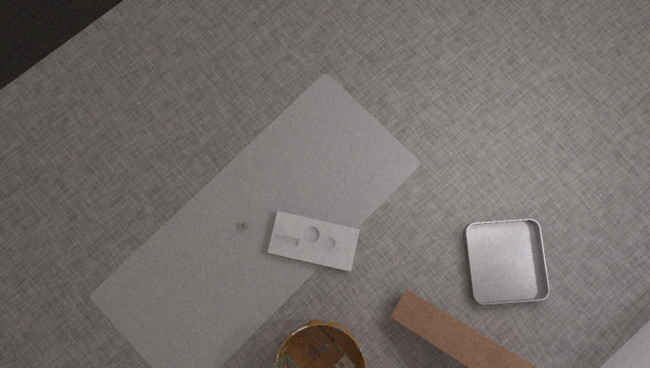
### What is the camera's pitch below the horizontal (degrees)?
~81 degrees

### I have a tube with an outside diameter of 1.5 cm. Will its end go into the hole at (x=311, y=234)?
yes

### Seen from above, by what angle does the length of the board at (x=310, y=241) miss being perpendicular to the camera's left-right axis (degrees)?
~77 degrees

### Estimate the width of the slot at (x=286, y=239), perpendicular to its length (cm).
~1.3 cm

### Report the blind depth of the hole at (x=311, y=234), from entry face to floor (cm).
~0.7 cm

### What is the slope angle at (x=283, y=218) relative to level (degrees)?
~0 degrees

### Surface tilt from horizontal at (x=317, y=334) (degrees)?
~0 degrees

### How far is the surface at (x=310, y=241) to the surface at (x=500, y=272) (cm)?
~34.7 cm

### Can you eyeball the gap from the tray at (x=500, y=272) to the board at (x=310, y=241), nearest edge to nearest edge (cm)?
~18.9 cm

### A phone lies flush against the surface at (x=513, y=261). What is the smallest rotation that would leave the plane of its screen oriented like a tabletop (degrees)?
~0 degrees

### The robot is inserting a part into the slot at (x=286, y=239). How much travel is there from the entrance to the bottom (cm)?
~0.5 cm

